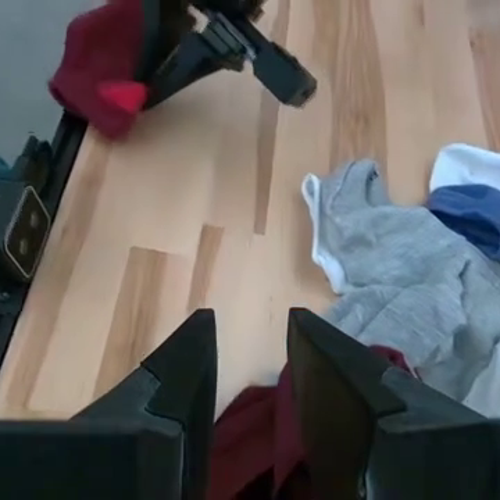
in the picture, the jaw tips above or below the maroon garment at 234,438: above
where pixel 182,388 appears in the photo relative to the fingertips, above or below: below
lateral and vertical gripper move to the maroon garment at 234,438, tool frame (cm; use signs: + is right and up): [0.2, -10.1]
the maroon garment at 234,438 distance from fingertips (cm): 12.3
